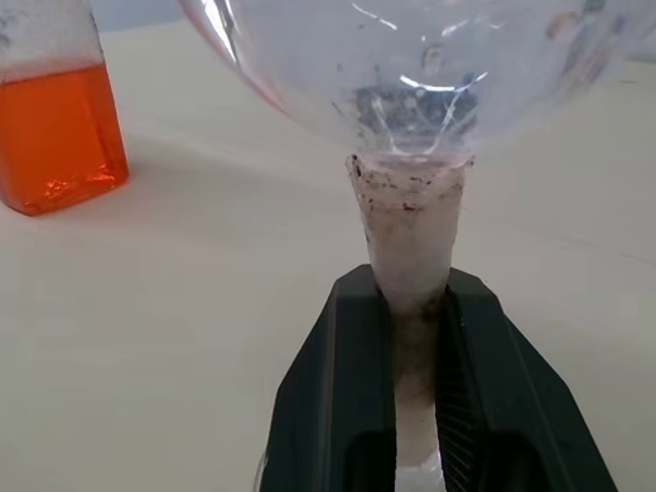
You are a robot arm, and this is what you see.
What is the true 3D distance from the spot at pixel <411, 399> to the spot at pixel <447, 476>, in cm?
1.4 centimeters
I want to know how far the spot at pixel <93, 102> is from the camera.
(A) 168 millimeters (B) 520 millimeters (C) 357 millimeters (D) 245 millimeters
D
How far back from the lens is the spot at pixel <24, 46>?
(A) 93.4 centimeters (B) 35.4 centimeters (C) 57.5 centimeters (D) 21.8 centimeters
D
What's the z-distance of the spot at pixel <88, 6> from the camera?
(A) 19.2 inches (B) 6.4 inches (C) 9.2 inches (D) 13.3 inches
C
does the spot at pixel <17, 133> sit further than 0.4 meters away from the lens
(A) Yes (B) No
B
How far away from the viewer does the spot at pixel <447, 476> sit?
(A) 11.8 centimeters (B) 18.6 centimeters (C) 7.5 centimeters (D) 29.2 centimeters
C
